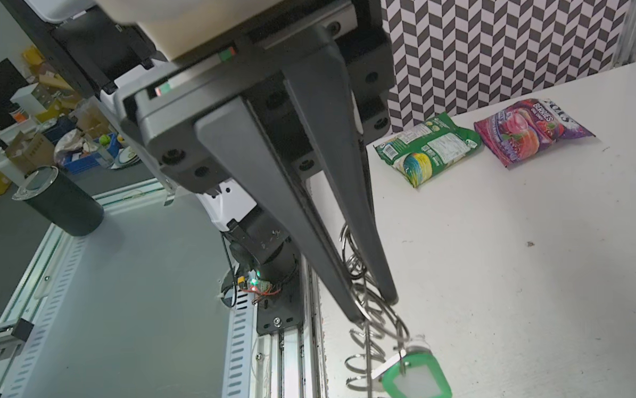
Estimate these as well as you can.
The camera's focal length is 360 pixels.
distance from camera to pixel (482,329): 42.9 centimetres.
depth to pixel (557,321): 40.7 centimetres.
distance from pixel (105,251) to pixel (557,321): 78.5 centimetres.
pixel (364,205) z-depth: 11.9 centimetres.
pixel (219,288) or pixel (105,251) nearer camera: Pixel (219,288).
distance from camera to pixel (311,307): 52.3 centimetres.
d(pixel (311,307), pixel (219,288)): 16.9 centimetres.
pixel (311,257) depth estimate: 12.0 centimetres.
